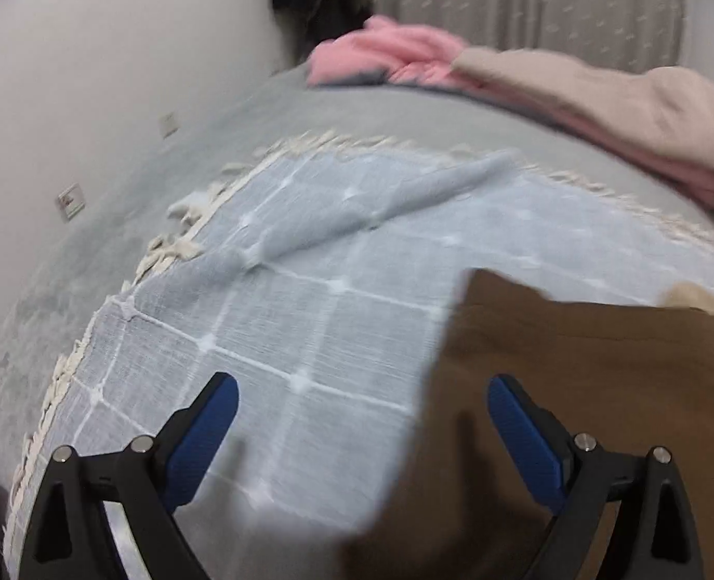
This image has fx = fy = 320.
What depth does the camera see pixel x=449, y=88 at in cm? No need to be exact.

52

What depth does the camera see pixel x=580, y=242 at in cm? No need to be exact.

25

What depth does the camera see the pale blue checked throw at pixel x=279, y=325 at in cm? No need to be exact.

20

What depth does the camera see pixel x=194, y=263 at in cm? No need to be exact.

22

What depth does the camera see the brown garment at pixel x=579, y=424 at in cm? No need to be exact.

13

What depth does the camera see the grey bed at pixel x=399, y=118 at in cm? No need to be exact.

44

